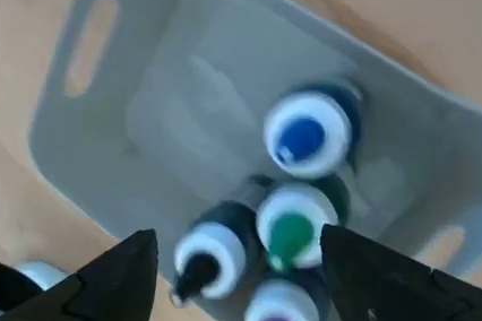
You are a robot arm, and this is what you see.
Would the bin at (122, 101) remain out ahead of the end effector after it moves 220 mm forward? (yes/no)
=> No
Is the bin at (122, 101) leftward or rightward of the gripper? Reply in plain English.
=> Going by the photo, left.
